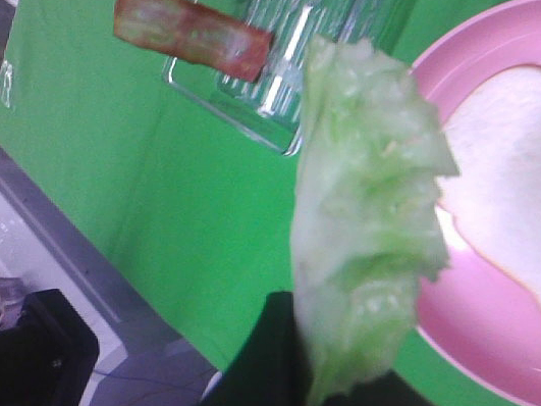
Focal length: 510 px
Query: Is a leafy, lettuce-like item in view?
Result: Yes, it is.
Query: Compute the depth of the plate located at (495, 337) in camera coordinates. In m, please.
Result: ~0.288 metres
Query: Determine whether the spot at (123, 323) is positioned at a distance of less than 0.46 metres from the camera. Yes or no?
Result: no
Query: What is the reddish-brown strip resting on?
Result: The reddish-brown strip is resting on a clear, see-through container.
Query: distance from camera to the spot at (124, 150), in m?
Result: ~0.508 metres
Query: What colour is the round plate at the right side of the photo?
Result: Pink
